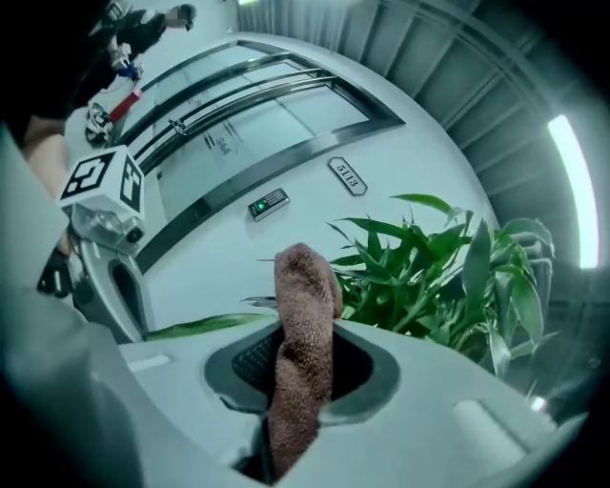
Query: So which is further, pixel x=434, y=292 or pixel x=387, y=193? Reply in plain English.
Result: Between pixel x=434, y=292 and pixel x=387, y=193, the more distant from the lens is pixel x=387, y=193.
Query: the depth at the plant at x=429, y=277? Reply in plain English. If it isn't there, say "NOT_FOUND".
Result: The camera sees the plant at x=429, y=277 at a depth of 216 millimetres.
Query: In this picture, how far from the camera is pixel x=248, y=290? Reply in plain English.
Result: In this image, the depth of pixel x=248, y=290 is roughly 590 millimetres.
